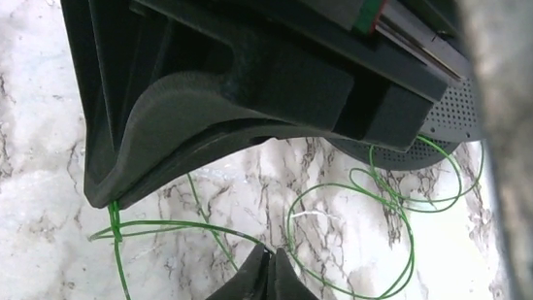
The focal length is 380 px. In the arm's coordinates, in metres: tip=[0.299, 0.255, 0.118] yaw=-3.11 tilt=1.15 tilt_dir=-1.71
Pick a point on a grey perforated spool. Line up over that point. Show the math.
Grey perforated spool: at (452, 121)
Going straight down, the gripper lands at: (220, 272)
Error right in the image ≈ 0.141 m
Error up in the image ≈ 0.098 m
Image right, in the arm's axes = (cos(yaw), sin(yaw)) = (cos(-3.11), sin(-3.11)) = (-1.000, -0.032)
Image up, in the arm's axes = (-sin(yaw), cos(yaw)) = (0.032, -1.000)
Move = error right × image right + error up × image up = 0.141 × (-1.000, -0.032) + 0.098 × (0.032, -1.000) = (-0.138, -0.103) m
Goal = tip + move = (0.299, 0.255) + (-0.138, -0.103) = (0.161, 0.152) m
Length of the move = √((-0.138)² + (-0.103)²) = 0.172 m
Lined up before the move (within 0.02 m)? 0.172 ≥ 0.02, so no
